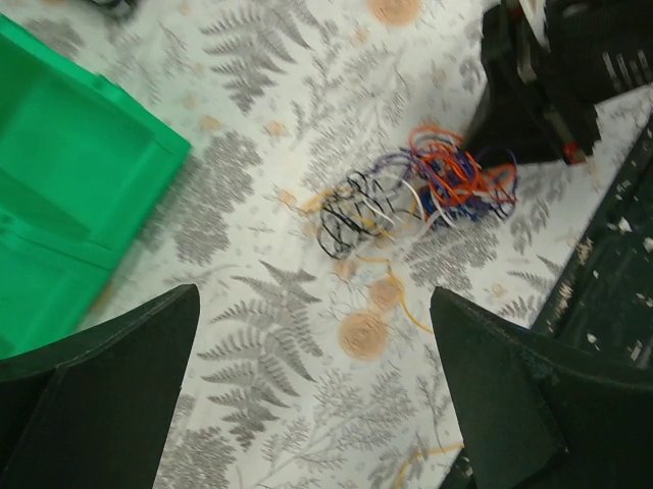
spatial distance pixel (32, 284) to pixel (24, 220) (millimeters): 99
pixel (329, 462) to pixel (507, 104) dist (millimeters): 299
measured depth of pixel (17, 269) (millimeters): 348
